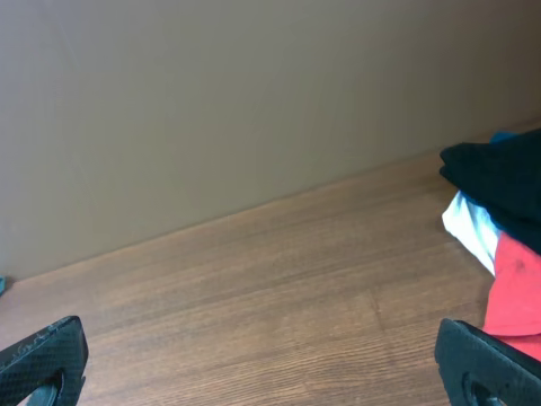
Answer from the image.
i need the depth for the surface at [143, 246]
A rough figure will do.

approximately 25 in

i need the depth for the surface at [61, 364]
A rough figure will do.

approximately 3 in

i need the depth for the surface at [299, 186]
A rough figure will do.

approximately 24 in

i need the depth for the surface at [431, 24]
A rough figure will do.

approximately 20 in

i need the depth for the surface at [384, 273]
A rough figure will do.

approximately 15 in

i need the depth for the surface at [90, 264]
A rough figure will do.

approximately 25 in

